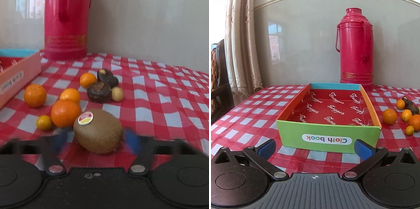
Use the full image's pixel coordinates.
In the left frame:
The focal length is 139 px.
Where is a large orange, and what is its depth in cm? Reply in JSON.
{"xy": [66, 113], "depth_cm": 16.1}
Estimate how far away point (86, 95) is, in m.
0.254
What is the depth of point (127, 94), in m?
0.264
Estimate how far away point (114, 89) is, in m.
0.235
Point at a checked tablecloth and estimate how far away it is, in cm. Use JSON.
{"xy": [184, 104], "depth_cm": 24.9}
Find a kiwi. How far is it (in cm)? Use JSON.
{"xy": [98, 131], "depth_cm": 13.3}
